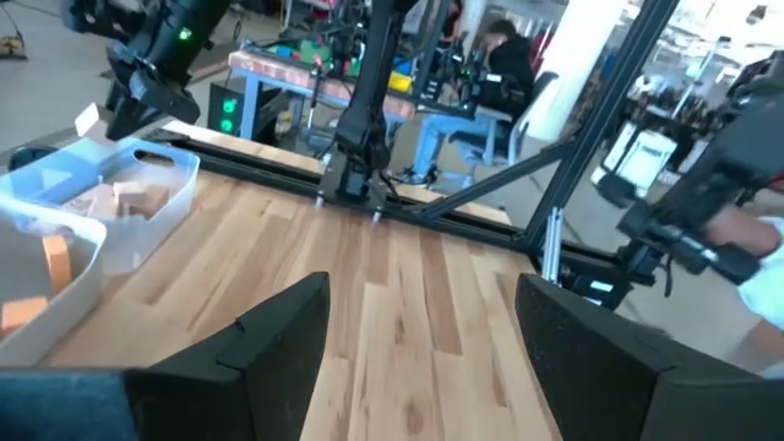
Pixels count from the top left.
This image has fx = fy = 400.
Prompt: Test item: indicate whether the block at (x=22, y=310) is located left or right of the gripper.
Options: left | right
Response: left

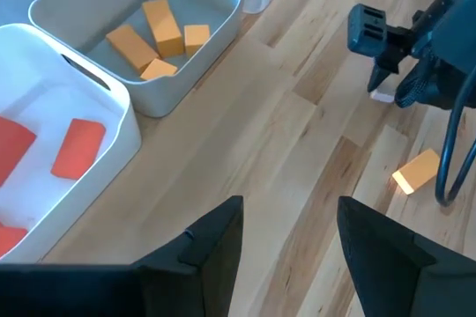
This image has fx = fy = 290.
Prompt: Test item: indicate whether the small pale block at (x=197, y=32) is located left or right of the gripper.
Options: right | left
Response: left

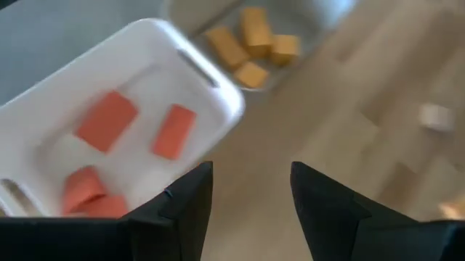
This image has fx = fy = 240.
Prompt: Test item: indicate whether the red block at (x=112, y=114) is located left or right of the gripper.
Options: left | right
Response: left

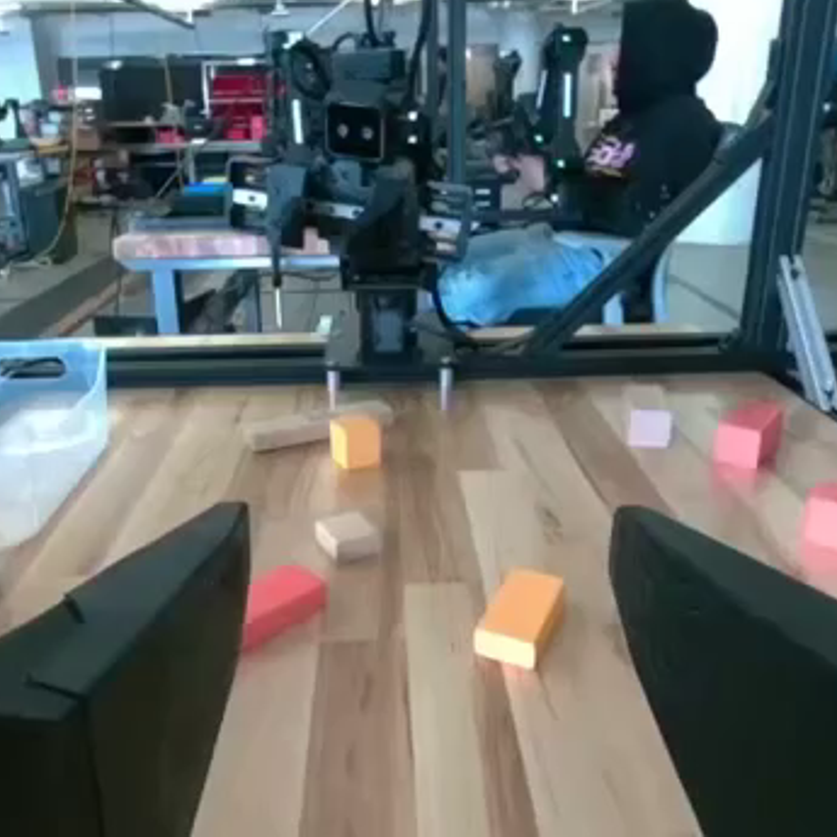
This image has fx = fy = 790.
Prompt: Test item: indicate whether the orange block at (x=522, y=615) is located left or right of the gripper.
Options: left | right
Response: right

